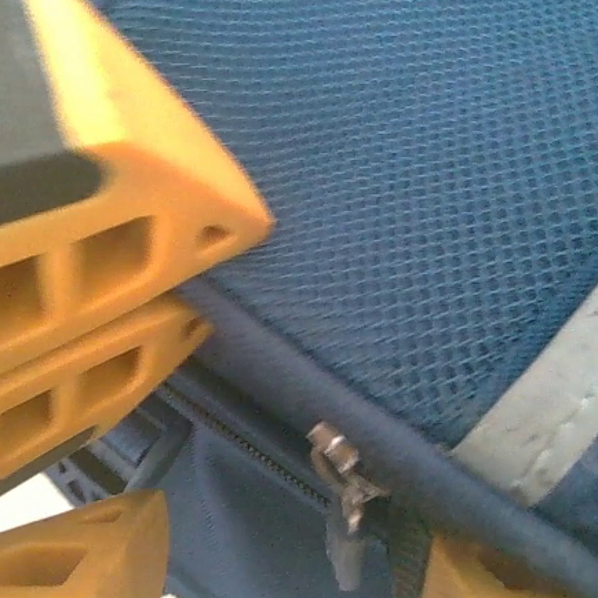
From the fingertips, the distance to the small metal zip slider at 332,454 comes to 0.030 metres.
